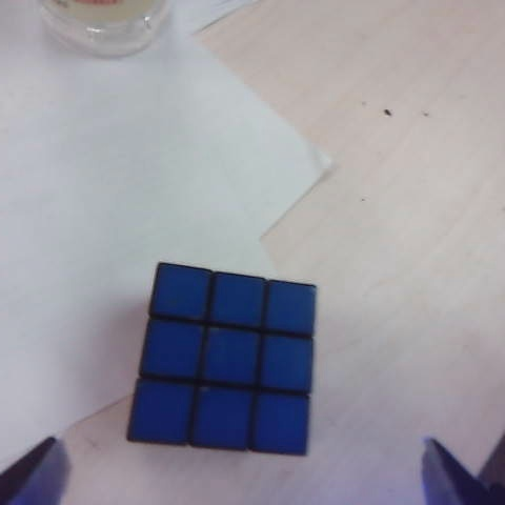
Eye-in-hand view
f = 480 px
is it lined up with the cube near 222,410 within 0.02m or not
Answer:
No.
How far ahead, along the approach direction, is the cube near 222,410 from the gripper fingers? Use m.
Answer:
About 0.04m.
